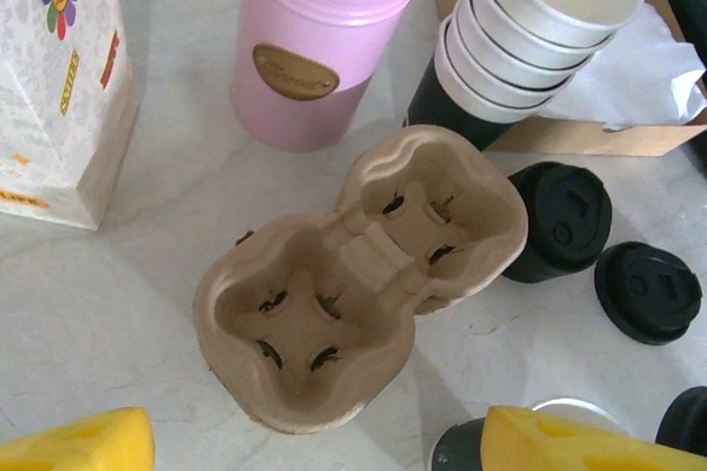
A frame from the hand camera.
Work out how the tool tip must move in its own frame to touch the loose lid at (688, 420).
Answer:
124 mm right, 46 mm down, 48 mm forward
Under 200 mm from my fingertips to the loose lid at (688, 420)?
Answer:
yes
